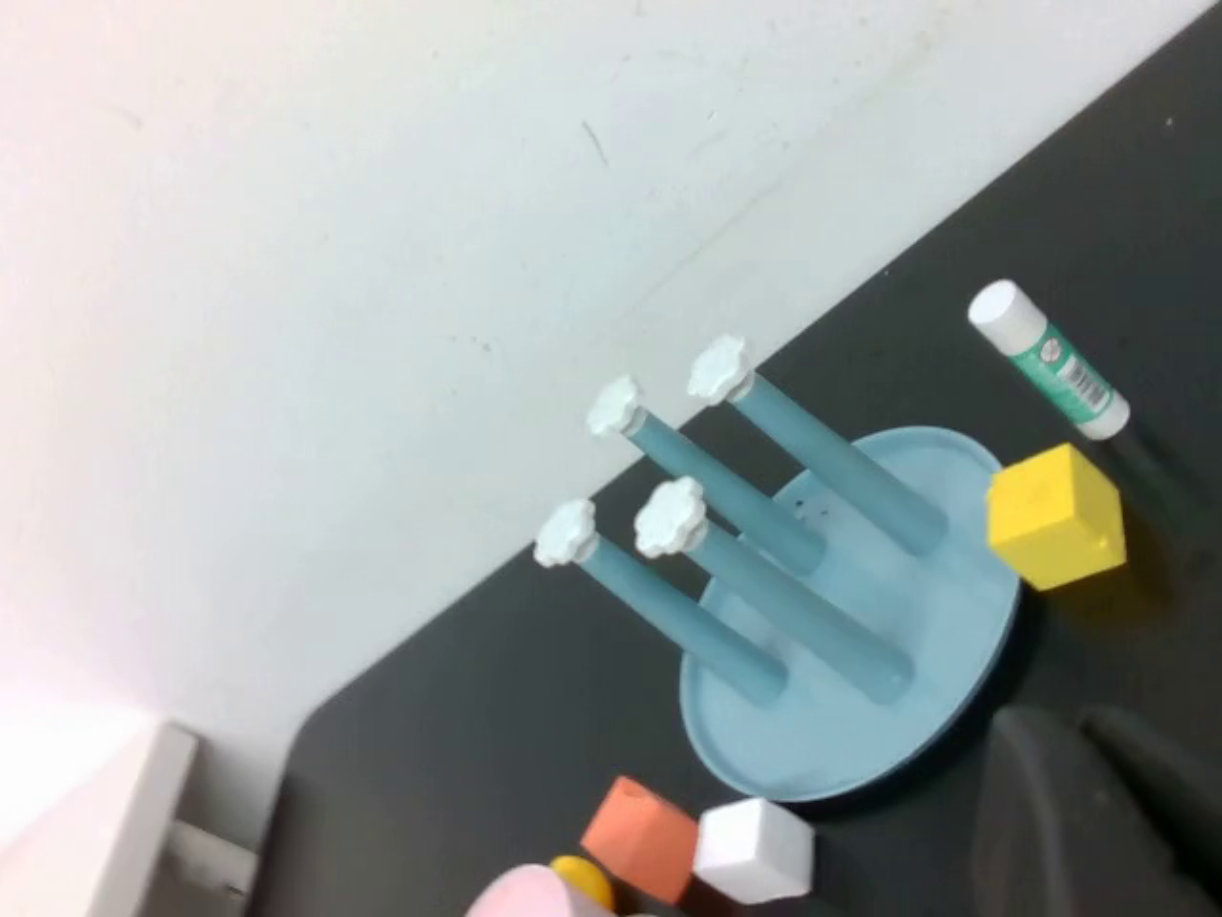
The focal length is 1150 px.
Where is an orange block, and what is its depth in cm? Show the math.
Pixel: (642, 839)
Opposite edges: (622, 880), (669, 803)
Span in the image = sqrt((669 - 622)^2 + (880 - 803)^2) = 90 px
Real span: about 3.3 cm
Depth = focal length * real span / span in the image = 1150 * 3.3 / 90 = 42.2 cm
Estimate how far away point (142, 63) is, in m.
0.51
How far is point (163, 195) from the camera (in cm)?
55.8
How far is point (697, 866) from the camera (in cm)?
41.4
